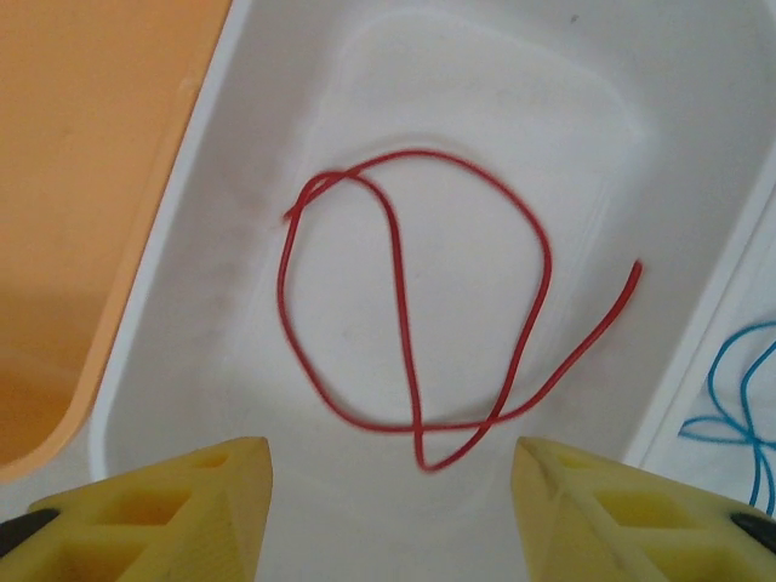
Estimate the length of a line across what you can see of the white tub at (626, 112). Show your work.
Physical size ≈ 17.6 cm
Edges: (133, 290), (724, 290)
Apparent size = 724 - 133 = 591 px
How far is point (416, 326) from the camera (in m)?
0.206
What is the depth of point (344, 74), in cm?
19.6
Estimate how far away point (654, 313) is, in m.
0.155
